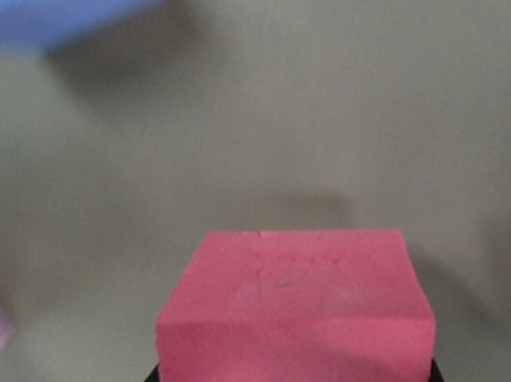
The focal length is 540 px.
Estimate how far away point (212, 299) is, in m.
0.124
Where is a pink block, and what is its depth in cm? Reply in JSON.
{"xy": [295, 336], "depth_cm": 11.4}
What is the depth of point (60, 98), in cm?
21.0
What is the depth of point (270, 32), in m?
0.204
